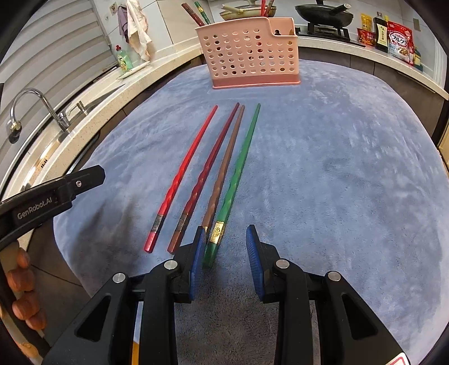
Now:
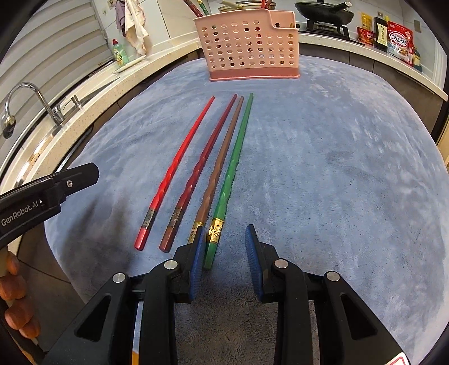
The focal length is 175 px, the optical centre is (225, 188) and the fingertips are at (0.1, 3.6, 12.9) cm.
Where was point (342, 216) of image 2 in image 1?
[336, 220]
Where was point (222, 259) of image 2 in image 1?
[224, 260]
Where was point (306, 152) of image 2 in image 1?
[304, 160]
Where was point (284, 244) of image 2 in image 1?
[282, 246]
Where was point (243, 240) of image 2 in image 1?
[244, 242]
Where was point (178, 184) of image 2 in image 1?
[184, 191]
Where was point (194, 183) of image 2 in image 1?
[199, 191]
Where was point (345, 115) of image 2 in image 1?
[343, 122]
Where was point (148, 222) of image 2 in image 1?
[156, 227]
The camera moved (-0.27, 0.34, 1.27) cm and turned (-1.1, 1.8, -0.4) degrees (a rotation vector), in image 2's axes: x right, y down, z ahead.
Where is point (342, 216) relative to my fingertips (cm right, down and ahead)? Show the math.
Same point in image 1: (336, 220)
Lens distortion: too large to triangulate
Depth by eye ≈ 11.6 cm
Right of the camera ≈ 9.4 cm
Down from the camera ≈ 2.2 cm
Offset = (right, down, depth) - fingertips = (9.4, 2.2, 11.6) - (0.1, 3.6, 12.9) = (9.3, -1.4, -1.3) cm
Between the fingers? no
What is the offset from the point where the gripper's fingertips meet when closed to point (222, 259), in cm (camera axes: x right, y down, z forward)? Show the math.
Same point in image 1: (224, 260)
Lens distortion: small
Corrected for the turn = (224, 260) rotated by (1.1, -1.8, 0.4) degrees = (218, 256)
Disparity in x = 218 - 222 = -4 px, too small to triangulate
Depth by eye ≈ 11.8 cm
Right of the camera ≈ -0.3 cm
Down from the camera ≈ 5.1 cm
Offset = (right, down, depth) - fingertips = (-0.3, 5.1, 11.8) - (0.1, 3.6, 12.9) = (-0.4, 1.5, -1.1) cm
Between the fingers? maybe
